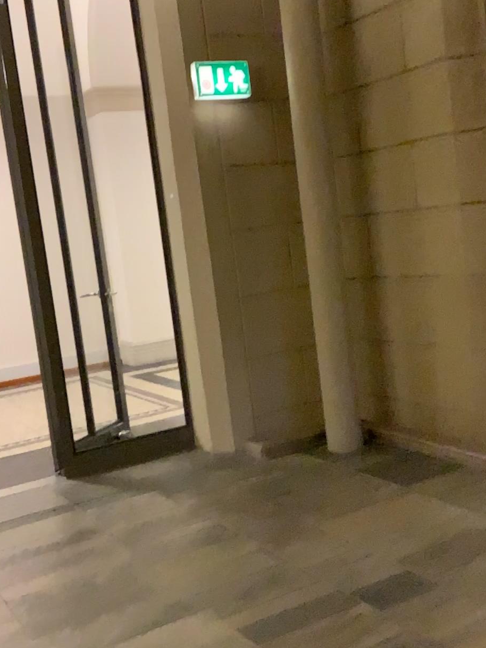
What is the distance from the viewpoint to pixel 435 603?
3029 mm

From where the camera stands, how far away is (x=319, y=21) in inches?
189

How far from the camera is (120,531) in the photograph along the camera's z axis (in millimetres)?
4087

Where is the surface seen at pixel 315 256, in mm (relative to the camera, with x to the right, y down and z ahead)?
(419, -390, 4904)

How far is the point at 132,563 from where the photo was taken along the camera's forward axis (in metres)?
3.69

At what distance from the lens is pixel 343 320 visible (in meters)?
4.99

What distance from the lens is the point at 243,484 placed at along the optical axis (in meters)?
4.66

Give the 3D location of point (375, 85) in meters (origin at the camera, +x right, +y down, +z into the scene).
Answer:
(0.76, -1.37, 4.86)

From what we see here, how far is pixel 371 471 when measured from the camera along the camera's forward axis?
469cm

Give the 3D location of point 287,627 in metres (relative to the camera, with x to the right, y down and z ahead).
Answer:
(0.16, 1.06, 2.99)

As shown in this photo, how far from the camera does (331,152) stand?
191 inches

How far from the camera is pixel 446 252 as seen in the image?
4815 millimetres
